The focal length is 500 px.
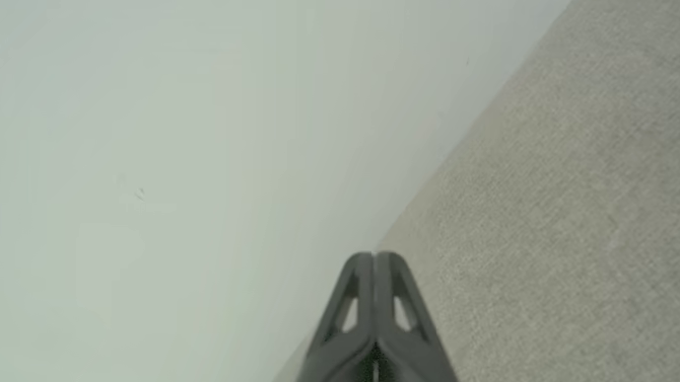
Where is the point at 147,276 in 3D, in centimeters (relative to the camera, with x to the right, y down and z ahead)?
(-29.9, 13.2, 77.7)

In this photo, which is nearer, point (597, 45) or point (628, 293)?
point (628, 293)

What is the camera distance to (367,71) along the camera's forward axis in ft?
2.001

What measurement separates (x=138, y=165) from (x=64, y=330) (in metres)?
0.367

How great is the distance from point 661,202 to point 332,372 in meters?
0.185

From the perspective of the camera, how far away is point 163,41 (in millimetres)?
609

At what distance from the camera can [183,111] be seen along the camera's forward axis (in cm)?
64.8

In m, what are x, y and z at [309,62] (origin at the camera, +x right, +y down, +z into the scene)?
(-0.037, -0.153, 0.611)

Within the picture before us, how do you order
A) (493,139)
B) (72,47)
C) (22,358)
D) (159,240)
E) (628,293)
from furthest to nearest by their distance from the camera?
(22,358) > (159,240) > (72,47) > (493,139) > (628,293)

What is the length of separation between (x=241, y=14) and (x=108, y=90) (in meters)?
0.197

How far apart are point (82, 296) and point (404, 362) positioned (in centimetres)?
85.4

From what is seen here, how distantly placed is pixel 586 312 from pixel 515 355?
4.2 centimetres

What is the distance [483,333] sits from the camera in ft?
0.830

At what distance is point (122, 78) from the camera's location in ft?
2.077

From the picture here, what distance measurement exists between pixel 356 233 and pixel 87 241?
400mm

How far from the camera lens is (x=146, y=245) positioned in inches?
29.46

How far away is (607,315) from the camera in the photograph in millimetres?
191

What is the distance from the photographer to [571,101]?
0.295 meters

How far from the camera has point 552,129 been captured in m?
0.297

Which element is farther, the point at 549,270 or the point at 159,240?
the point at 159,240

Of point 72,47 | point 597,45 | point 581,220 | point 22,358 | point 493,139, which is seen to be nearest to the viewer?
point 581,220

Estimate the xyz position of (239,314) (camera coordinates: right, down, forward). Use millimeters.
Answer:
(-165, 201, 804)

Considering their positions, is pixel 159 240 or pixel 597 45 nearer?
pixel 597 45
